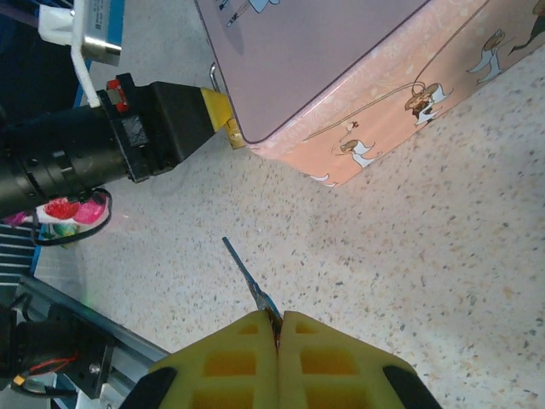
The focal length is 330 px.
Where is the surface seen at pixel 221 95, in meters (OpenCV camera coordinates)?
(-0.042, -0.090, 0.268)

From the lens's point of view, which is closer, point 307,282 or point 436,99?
point 436,99

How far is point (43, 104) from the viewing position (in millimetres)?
679

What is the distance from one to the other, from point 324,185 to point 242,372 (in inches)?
7.57

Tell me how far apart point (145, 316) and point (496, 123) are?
0.358 meters

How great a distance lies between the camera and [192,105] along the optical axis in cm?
24.7

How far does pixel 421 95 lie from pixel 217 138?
0.709 feet

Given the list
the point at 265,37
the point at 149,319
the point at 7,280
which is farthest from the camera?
the point at 7,280

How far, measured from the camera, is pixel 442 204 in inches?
7.76

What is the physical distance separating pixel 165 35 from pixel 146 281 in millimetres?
353

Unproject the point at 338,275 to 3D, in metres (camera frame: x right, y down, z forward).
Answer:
(0.044, 0.046, 0.229)

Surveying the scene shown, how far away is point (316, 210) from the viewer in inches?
9.92

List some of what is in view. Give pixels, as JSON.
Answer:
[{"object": "key", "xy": [245, 274]}]

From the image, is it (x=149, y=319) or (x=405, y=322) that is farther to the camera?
(x=149, y=319)

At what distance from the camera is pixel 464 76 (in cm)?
18.4

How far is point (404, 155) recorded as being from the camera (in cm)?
21.8

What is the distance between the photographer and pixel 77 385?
1.309 feet

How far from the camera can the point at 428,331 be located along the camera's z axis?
186mm
